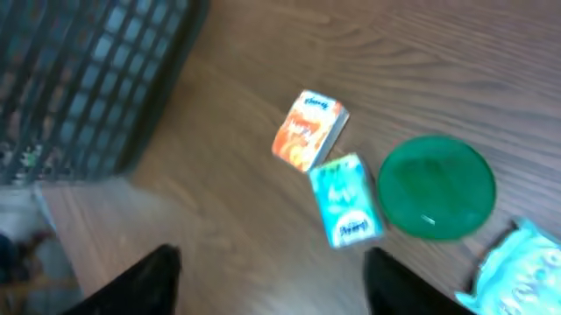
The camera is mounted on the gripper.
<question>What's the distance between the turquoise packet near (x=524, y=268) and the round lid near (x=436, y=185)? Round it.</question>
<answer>4 in</answer>
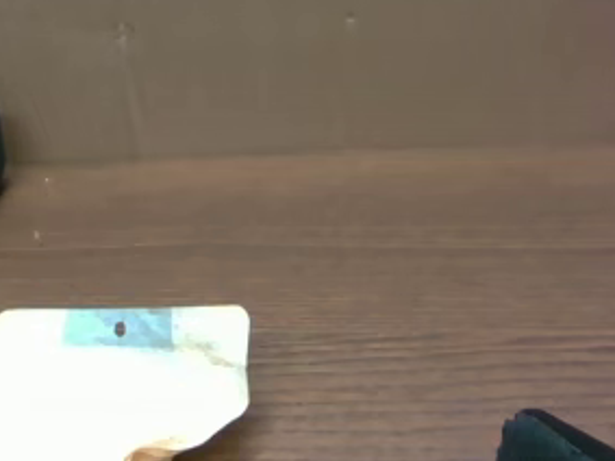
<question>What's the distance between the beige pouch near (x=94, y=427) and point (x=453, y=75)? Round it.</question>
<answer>17 in</answer>
